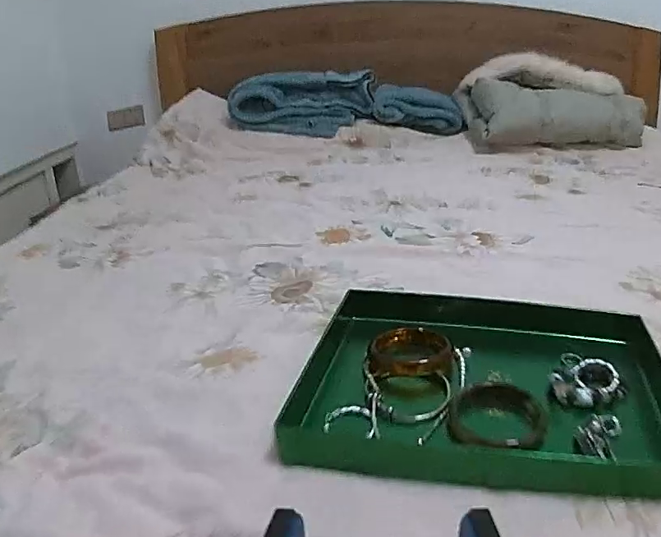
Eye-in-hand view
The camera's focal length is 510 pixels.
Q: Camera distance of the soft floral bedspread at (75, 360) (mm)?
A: About 495 mm from the camera.
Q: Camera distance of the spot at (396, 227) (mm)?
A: About 771 mm from the camera.
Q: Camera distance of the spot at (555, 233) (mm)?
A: About 731 mm from the camera.
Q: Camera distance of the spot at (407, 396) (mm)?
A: About 393 mm from the camera.
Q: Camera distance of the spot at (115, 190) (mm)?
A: About 1184 mm from the camera.
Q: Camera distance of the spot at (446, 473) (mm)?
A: About 297 mm from the camera.
